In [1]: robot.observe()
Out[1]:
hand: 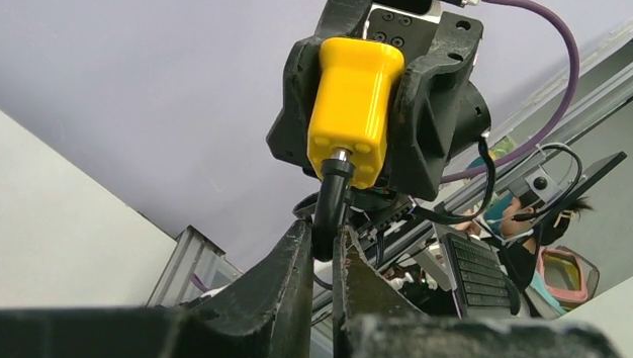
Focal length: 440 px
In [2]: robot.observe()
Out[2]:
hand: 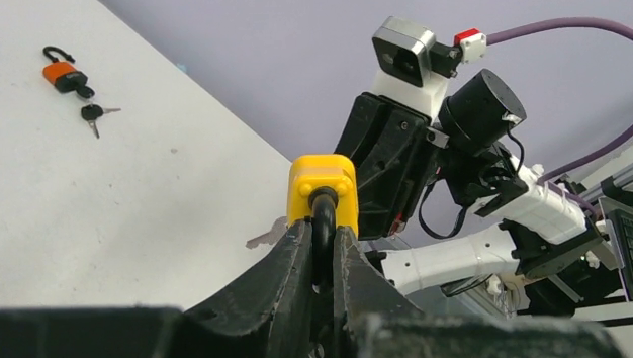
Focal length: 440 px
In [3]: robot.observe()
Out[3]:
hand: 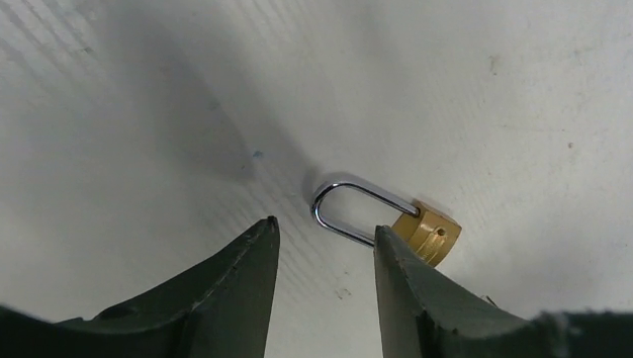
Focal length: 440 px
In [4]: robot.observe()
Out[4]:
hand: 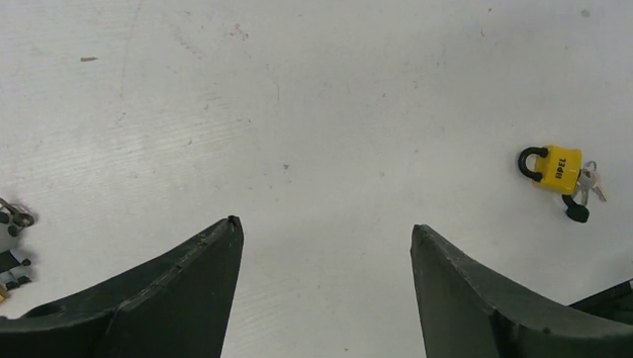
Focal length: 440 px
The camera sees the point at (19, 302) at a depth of thirty-five centimetres.
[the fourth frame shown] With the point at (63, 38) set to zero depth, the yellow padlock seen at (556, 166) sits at eight centimetres.
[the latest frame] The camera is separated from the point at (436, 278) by eleven centimetres.
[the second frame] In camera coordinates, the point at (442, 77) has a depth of thirty-one centimetres.
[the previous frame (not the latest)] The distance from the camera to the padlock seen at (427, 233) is nineteen centimetres.
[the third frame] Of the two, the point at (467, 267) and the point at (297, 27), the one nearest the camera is the point at (297, 27).
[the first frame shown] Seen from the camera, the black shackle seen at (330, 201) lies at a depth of thirteen centimetres.
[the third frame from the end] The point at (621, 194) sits seventy-two centimetres from the camera.
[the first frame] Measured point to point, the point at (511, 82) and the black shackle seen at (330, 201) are seventy-seven centimetres apart.
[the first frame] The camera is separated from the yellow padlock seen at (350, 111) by thirteen centimetres.
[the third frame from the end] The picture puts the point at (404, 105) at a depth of thirty-two centimetres.
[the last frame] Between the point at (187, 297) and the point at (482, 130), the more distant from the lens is the point at (482, 130).
